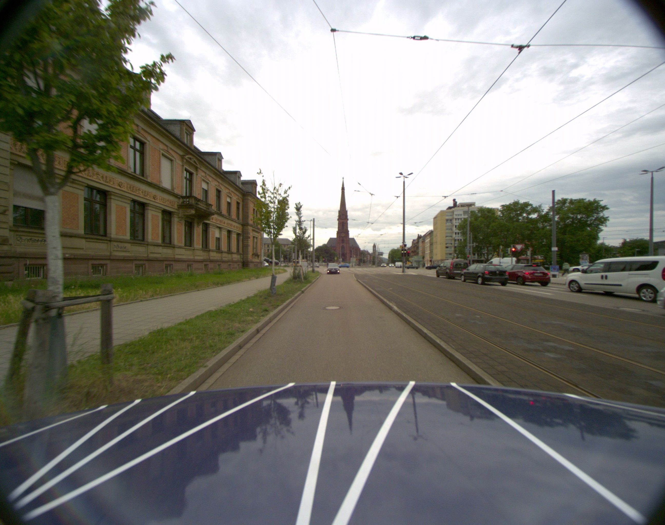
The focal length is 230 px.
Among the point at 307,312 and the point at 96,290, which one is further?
the point at 96,290

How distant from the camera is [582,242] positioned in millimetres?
55371

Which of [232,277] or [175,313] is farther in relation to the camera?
[232,277]

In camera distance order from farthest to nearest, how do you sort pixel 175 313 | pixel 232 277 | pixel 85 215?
1. pixel 232 277
2. pixel 85 215
3. pixel 175 313

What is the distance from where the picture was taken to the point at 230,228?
28388 millimetres

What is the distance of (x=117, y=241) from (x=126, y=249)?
75 centimetres

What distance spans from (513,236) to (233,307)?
7740 centimetres

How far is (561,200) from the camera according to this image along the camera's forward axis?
6243 cm

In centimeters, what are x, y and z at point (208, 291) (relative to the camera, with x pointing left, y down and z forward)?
(638, 135, 1191)

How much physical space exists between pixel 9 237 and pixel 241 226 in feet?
75.8

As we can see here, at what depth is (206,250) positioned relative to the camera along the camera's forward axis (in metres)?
23.1

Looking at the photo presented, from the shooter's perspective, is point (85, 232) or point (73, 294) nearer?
point (73, 294)

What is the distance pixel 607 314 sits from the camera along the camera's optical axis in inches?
270

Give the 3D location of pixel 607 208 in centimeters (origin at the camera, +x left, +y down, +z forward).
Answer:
(-6438, -1335, 5482)

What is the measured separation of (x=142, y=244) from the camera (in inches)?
605

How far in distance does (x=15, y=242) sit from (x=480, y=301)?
62.0ft

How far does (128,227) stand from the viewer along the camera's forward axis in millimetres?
14385

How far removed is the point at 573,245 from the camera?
5738cm

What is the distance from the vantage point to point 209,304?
8.56m

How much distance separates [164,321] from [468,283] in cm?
1854

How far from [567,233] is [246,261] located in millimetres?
74659

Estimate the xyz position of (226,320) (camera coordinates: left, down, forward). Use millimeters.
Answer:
(2949, 1519, 6428)

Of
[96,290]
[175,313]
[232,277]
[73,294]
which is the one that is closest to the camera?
[175,313]
